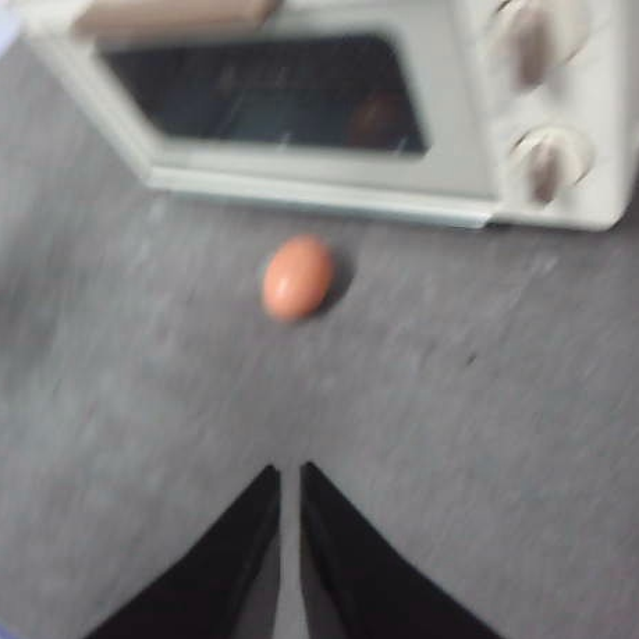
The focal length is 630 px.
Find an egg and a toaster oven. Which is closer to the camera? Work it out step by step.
Egg: pixel (298, 274), depth ≈ 40.2 cm
Toaster oven: pixel (460, 112), depth ≈ 32.3 cm
Compare the depths: 32.3 < 40.2
Answer: toaster oven
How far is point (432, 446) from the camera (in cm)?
34.1
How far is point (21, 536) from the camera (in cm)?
40.8
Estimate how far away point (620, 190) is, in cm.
31.9
